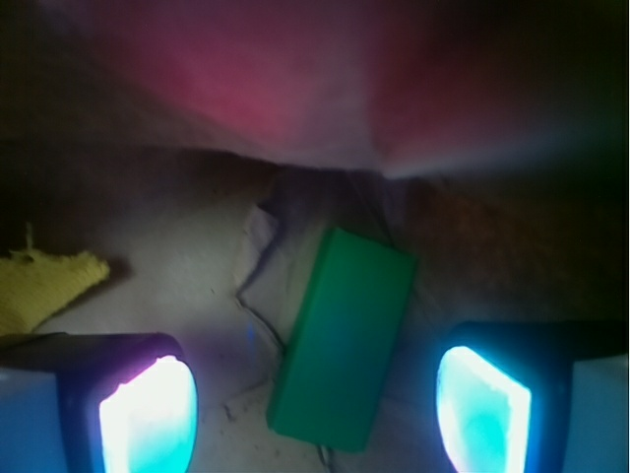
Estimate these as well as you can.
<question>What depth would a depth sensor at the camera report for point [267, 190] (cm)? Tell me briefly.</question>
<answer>It's roughly 11.3 centimetres from the lens.</answer>
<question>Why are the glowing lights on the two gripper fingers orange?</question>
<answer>They aren't orange; the lights glow mostly cyan-blue, with some violet on the left one.</answer>
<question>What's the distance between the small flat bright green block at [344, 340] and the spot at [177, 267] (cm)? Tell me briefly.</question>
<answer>About 5.9 centimetres.</answer>
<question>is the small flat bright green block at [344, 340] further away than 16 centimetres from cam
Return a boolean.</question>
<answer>false</answer>
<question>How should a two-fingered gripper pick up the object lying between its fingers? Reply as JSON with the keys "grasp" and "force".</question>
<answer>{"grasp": "close the fingers on its two long sides, near the middle", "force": "gentle but firm"}</answer>
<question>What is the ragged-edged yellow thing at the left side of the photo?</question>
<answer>It looks like a piece of yellow cloth or similar soft material with a frayed edge.</answer>
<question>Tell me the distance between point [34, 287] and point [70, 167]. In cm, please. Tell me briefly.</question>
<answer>approx 4.3 centimetres</answer>
